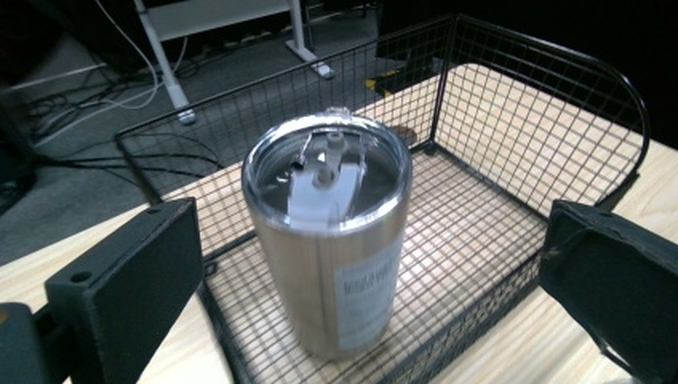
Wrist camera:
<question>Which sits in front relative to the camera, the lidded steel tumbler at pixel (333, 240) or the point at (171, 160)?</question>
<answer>The closer one is the lidded steel tumbler at pixel (333, 240).</answer>
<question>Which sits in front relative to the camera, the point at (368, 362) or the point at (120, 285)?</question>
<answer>The closer one is the point at (120, 285).</answer>
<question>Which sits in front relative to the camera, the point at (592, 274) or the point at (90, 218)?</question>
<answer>The closer one is the point at (592, 274).</answer>
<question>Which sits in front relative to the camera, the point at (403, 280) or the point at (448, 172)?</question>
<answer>The closer one is the point at (403, 280).</answer>
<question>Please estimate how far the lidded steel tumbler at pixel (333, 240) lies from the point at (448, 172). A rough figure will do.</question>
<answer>About 303 mm apart.</answer>
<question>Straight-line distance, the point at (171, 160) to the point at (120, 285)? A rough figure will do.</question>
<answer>1524 mm</answer>
